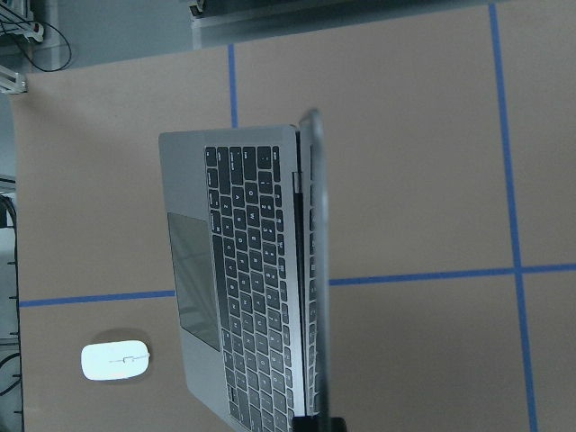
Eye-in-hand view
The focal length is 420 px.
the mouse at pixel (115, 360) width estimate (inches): 2.1
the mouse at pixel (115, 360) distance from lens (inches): 22.7
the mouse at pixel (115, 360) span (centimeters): 9.8
